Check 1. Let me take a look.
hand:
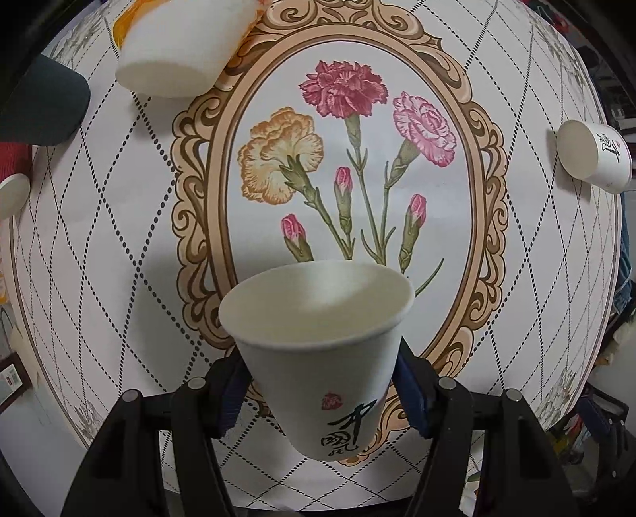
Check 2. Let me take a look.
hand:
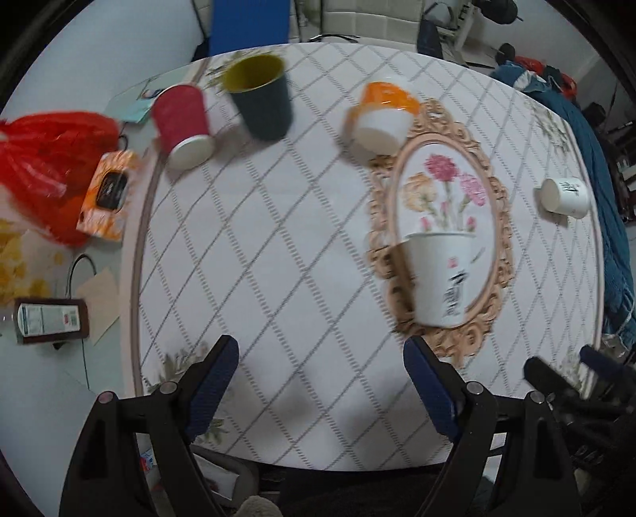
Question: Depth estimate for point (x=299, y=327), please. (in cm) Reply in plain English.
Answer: Its depth is about 26.6 cm.

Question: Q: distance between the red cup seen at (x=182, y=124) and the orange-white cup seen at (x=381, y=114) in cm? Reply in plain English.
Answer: Around 25.2 cm, point to point.

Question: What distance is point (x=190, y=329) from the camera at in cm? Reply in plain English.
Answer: About 26.9 cm.

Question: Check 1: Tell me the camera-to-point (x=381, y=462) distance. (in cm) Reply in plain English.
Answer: It's about 17.3 cm away.

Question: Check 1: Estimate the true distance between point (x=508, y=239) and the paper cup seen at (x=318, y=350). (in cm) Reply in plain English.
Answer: It comes to 16.2 cm.

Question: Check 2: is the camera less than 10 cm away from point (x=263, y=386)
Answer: no

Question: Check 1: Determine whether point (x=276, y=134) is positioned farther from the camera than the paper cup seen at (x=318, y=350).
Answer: yes

